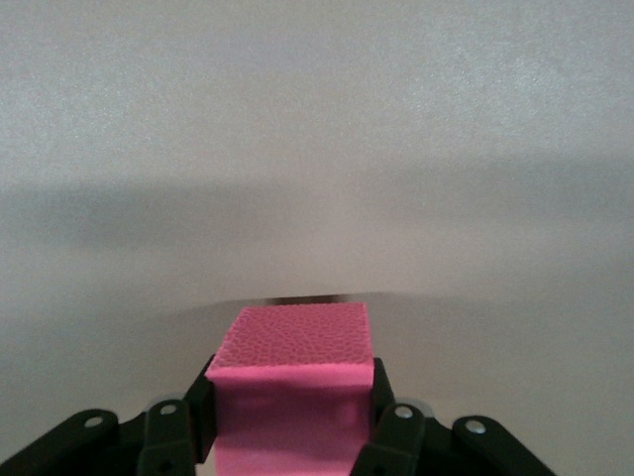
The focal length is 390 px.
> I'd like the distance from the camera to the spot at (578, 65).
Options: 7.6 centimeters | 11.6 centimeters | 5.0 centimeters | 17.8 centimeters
17.8 centimeters
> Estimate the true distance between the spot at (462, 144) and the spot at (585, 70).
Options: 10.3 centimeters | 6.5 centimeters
6.5 centimeters
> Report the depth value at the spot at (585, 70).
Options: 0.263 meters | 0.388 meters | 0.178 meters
0.178 meters
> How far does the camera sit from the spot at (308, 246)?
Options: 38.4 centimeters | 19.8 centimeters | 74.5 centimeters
19.8 centimeters
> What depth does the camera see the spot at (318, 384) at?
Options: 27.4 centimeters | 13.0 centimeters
13.0 centimeters
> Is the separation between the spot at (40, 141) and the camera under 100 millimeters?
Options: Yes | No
No
